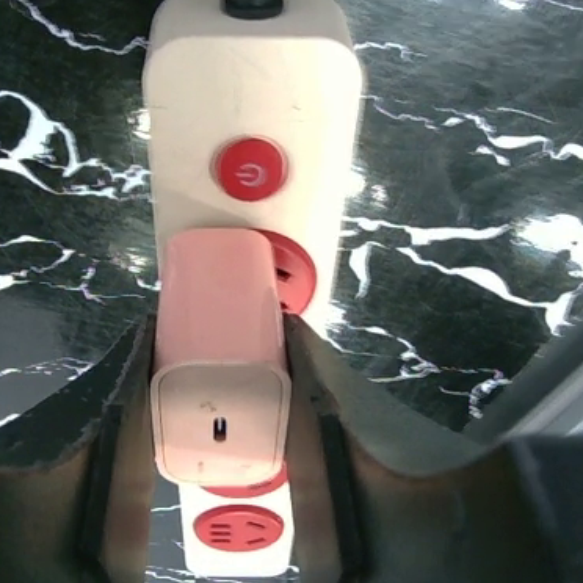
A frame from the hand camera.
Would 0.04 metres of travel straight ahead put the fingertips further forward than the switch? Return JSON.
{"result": true}
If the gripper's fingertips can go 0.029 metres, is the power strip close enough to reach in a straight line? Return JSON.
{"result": false}
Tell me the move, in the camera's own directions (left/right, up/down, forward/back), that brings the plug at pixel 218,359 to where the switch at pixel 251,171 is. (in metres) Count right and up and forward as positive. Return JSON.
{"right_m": 0.007, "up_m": 0.039, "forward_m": 0.017}
